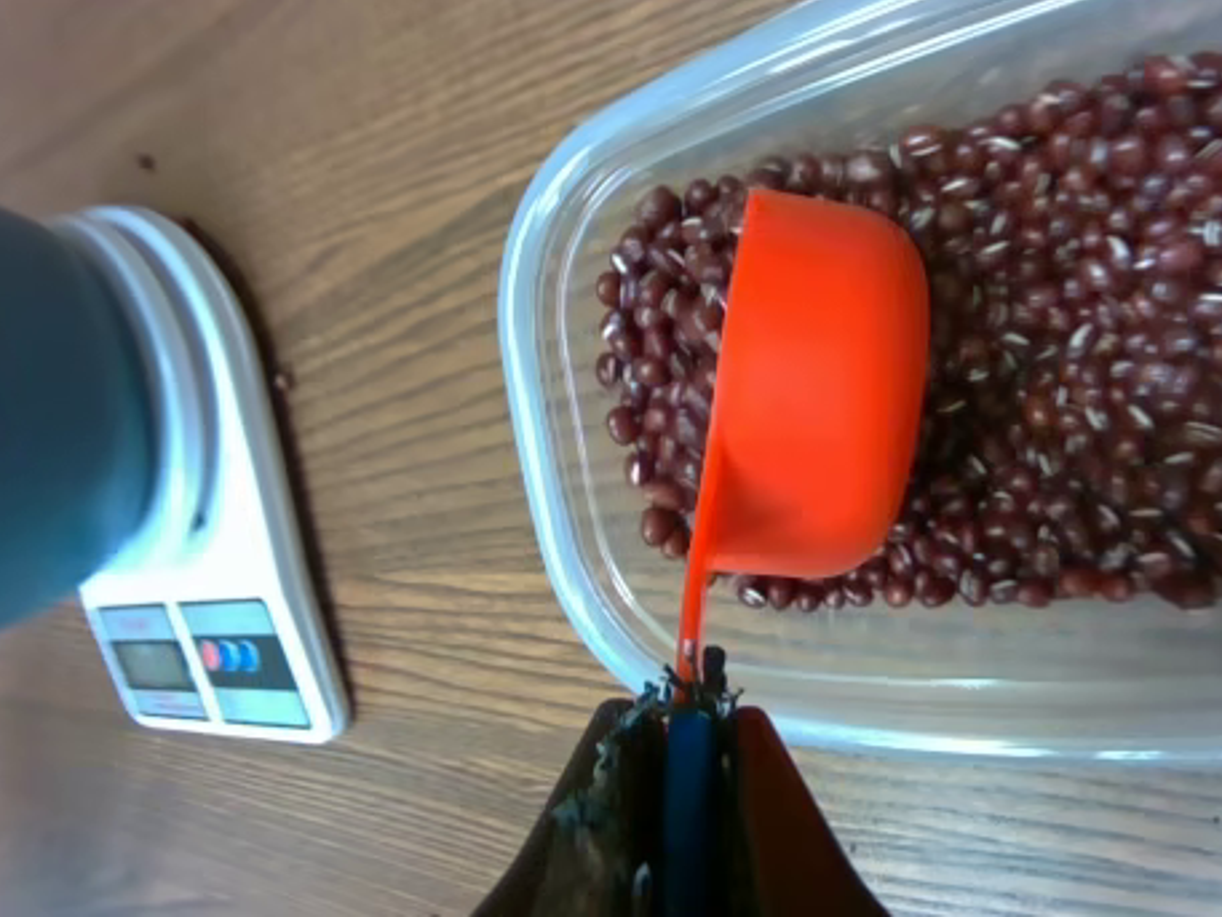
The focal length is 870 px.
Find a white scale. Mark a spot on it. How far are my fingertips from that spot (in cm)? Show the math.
Where the fingertips would meet: at (707, 750), depth ≈ 9.5 cm
White scale: at (201, 600), depth ≈ 34.3 cm
Forward = object depth - fingertip depth = 34.3 - 9.5 = 24.8 cm
Right of the fingertips ≈ -20.1 cm
Down from the fingertips ≈ 3.2 cm
Distance = √(forward² + right² + down²) = √(24.8² + (-20.1)² + 3.2²) = 32.1 cm
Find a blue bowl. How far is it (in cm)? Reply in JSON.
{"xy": [6, 410], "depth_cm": 25.2}
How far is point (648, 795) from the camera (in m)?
0.07
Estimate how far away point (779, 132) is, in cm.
15.5
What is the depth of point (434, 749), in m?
0.32
